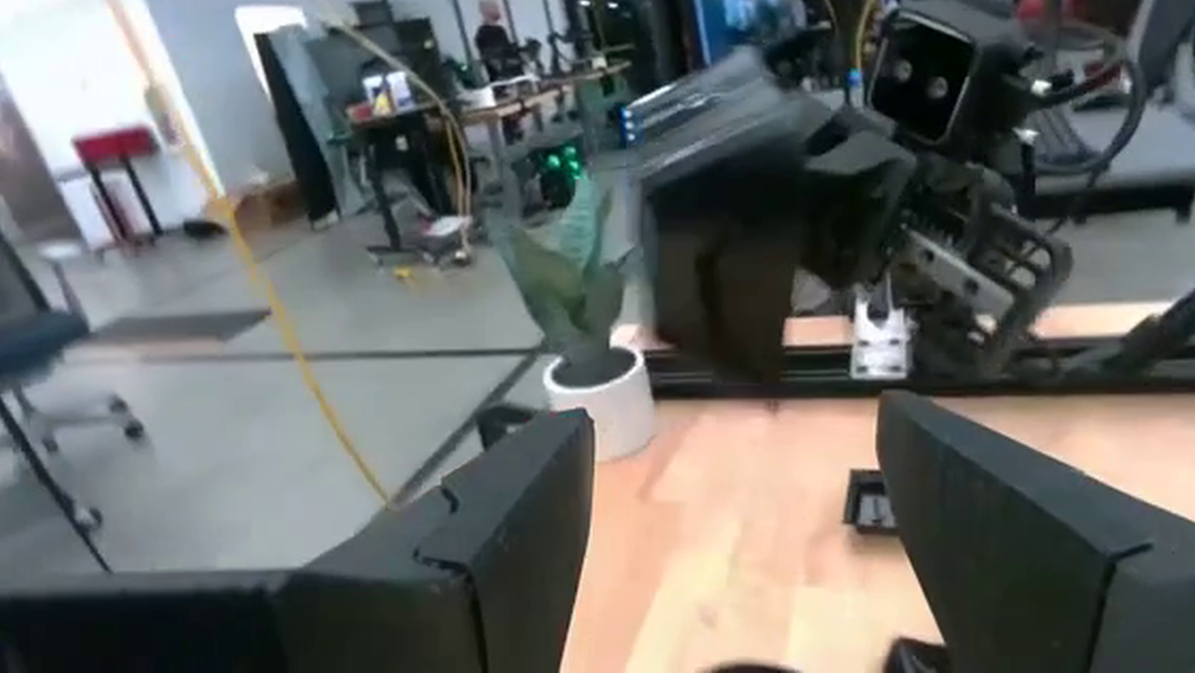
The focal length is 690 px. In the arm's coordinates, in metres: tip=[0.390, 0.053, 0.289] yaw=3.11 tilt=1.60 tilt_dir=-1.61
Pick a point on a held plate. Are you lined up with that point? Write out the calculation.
Held plate: at (725, 226)
Where the gripper would land if it went straight down: below the image
Gap right in the image ≈ 0.010 m
Gap up in the image ≈ 0.145 m
Image right, in the arm's axes = (cos(yaw), sin(yaw)) = (cos(3.11), sin(3.11)) = (-1.000, 0.032)
Image up, in the arm's axes = (-sin(yaw), cos(yaw)) = (-0.032, -1.000)
Move = gap right * image right + gap up * image up = 0.010 * (-1.000, 0.032) + 0.145 * (-0.032, -1.000) = (-0.015, -0.145) m
Goal = tip + move = (0.390, 0.053) + (-0.015, -0.145) = (0.375, -0.092) m
Distance to move = sqrt((-0.015)^2 + (-0.145)^2) = 0.146 m
Lined up (within 0.02 m)? 0.146 >= 0.02, so no
